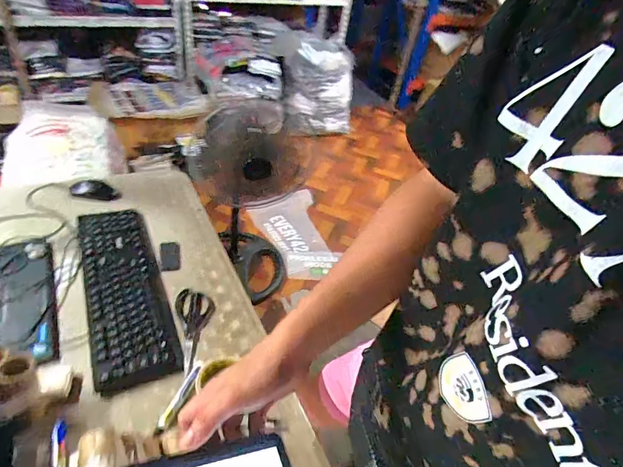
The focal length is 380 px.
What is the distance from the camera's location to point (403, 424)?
38.5 cm

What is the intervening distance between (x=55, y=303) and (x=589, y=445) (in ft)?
2.588

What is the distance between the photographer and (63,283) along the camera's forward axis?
72.1 centimetres

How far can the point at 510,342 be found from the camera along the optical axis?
0.240m

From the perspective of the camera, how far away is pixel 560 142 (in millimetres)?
224

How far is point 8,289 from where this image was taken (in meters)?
0.680

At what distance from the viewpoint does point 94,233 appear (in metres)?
0.802

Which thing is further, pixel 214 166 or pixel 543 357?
pixel 214 166

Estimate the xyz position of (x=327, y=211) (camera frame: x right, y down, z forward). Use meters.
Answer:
(0.088, -0.142, 2.452)

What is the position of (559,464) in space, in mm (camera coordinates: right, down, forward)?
(137, 129, 230)

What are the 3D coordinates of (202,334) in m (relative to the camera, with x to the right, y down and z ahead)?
(-0.202, 0.185, 0.686)

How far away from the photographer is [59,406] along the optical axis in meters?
0.552

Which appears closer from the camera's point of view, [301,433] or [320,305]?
[320,305]

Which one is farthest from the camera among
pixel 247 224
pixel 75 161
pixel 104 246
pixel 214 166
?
pixel 214 166

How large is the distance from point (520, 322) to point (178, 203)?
0.897m

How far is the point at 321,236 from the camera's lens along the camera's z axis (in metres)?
2.306

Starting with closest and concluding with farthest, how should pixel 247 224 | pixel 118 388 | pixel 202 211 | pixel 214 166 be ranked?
pixel 118 388 → pixel 202 211 → pixel 247 224 → pixel 214 166

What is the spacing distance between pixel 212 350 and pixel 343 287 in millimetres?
397

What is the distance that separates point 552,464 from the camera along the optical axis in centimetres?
23.4

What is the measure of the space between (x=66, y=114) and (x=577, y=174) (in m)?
1.686

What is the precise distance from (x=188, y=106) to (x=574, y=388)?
2.875 m

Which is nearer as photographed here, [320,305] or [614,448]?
[614,448]

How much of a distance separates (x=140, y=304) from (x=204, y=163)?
6.828ft
